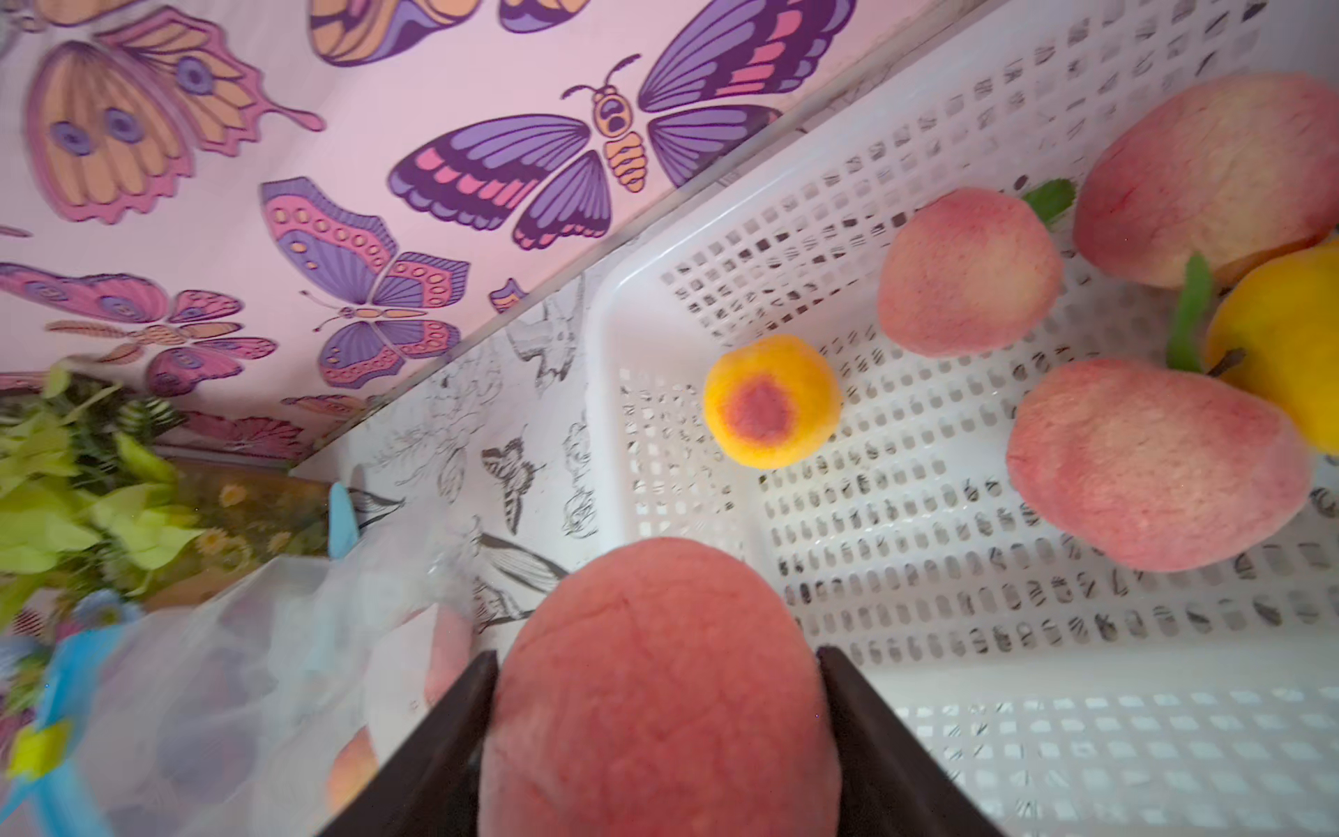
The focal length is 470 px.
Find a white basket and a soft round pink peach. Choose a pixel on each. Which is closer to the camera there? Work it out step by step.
White basket: pixel (1118, 702), depth ~ 18.9 cm
Soft round pink peach: pixel (662, 730), depth ~ 6.4 cm
Compare the depths: 6.4 < 18.9
Closer to the camera: soft round pink peach
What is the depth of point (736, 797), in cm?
6.2
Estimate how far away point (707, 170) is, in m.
0.396
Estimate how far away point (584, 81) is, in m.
0.330
